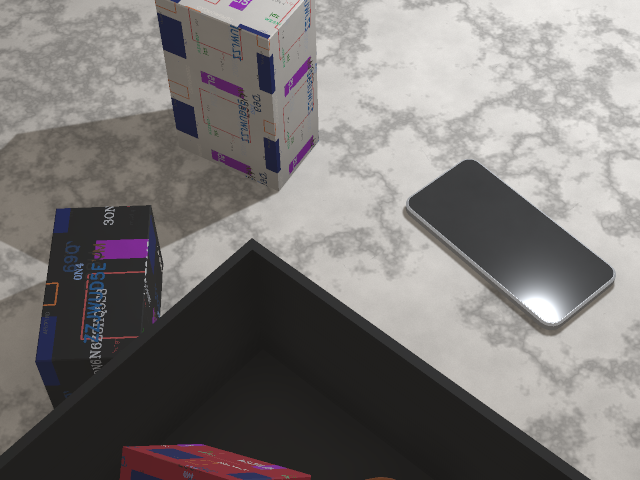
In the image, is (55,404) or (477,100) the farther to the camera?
(477,100)

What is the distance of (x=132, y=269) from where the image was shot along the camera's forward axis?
31.32 inches

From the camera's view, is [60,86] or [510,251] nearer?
[510,251]

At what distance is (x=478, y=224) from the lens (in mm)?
895

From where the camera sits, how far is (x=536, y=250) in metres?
0.878

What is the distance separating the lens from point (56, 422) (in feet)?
2.204

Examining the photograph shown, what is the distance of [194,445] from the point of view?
26.89 inches

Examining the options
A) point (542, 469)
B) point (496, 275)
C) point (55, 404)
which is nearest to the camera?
point (542, 469)

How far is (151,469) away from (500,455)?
0.665 ft

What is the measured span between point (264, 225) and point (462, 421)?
0.279 meters

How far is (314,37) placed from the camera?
2.850 feet

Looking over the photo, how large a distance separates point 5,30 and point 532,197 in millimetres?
493

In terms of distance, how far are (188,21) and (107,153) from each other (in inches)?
6.71

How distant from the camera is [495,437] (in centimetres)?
67.3

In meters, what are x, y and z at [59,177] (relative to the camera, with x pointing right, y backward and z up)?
(-0.210, -0.943, 0.050)

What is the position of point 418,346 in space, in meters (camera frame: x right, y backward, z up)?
(0.071, -0.838, -0.076)

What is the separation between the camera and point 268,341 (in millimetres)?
820
